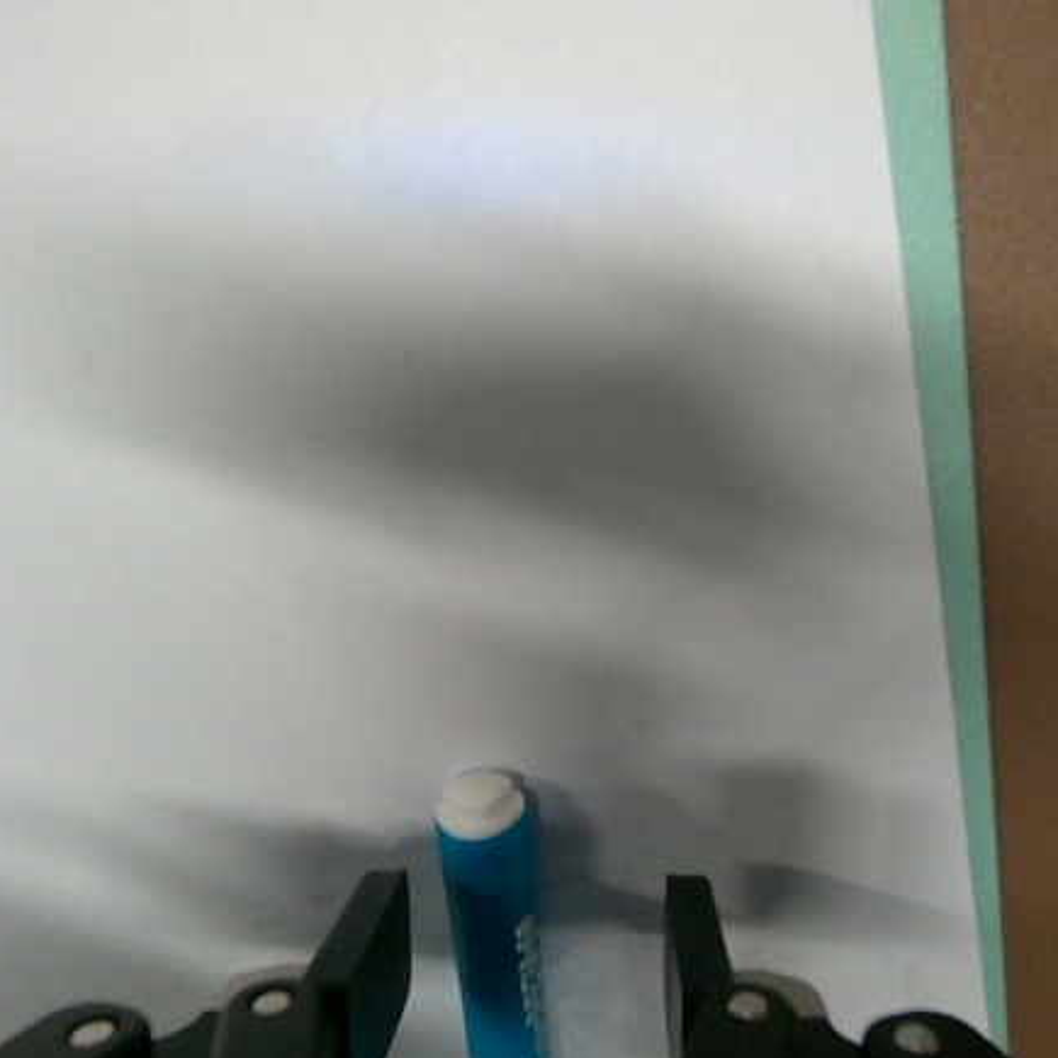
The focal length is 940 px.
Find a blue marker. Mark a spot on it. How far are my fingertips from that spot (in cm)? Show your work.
Where the fingertips would meet: at (542, 931), depth ≈ 16.4 cm
Blue marker: at (490, 935), depth ≈ 15.9 cm
Forward = object depth - fingertip depth = 15.9 - 16.4 = -0.5 cm
Right of the fingertips ≈ -0.9 cm
Down from the fingertips ≈ -0.1 cm
Total distance = sqrt(forward^2 + right^2 + down^2) = sqrt((-0.5)^2 + (-0.9)^2 + (-0.1)^2) = 1.0 cm
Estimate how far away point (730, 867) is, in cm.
17.0
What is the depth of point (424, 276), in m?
0.140
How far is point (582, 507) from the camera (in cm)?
15.0
